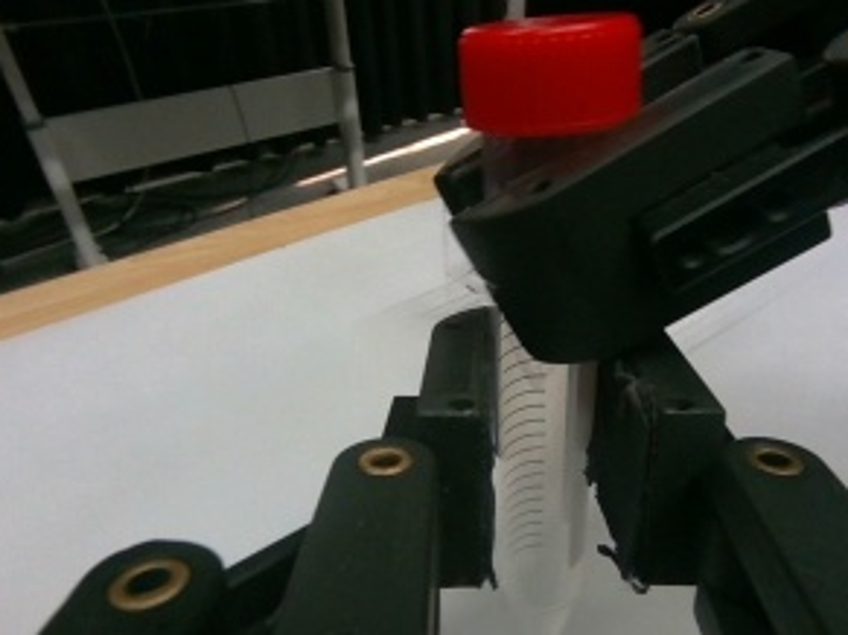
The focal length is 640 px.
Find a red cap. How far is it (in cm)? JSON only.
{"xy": [549, 68], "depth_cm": 7.0}
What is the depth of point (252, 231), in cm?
50.1
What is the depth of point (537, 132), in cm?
7.4
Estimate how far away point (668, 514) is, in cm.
7.9
